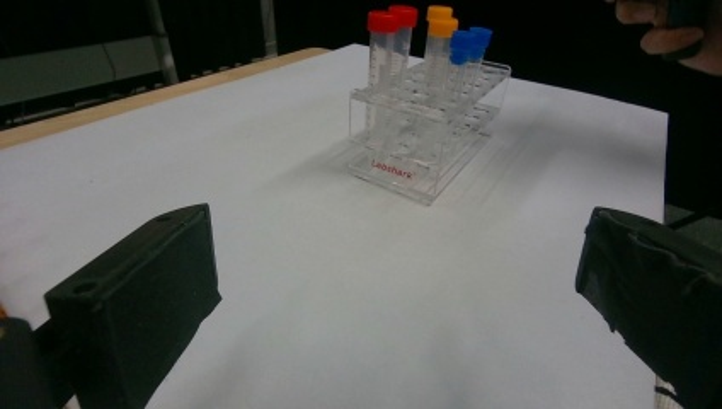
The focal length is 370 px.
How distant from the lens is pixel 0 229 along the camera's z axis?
247mm

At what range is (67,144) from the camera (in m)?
0.34

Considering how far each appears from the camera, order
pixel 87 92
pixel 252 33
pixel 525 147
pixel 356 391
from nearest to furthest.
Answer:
1. pixel 356 391
2. pixel 525 147
3. pixel 87 92
4. pixel 252 33

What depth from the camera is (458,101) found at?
0.29 metres

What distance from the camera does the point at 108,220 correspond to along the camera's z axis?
0.26 m

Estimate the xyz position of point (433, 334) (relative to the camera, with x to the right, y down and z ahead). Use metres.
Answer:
(0.038, 0.068, 0.195)

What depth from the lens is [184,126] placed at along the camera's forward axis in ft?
1.26

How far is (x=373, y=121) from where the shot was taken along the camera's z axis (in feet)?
0.93

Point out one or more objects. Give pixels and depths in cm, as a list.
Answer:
- rack (429,128): 26.1 cm

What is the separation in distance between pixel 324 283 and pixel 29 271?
0.17 meters

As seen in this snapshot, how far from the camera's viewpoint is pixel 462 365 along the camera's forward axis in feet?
0.59

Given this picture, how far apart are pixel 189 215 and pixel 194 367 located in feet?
0.42

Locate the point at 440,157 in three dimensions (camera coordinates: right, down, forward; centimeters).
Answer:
(5.7, -3.4, 26.8)

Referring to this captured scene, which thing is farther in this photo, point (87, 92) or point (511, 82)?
point (87, 92)

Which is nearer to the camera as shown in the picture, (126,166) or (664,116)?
(126,166)

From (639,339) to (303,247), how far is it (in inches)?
7.81

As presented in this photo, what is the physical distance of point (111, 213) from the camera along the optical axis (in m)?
0.27

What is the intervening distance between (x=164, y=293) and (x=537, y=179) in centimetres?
32.4
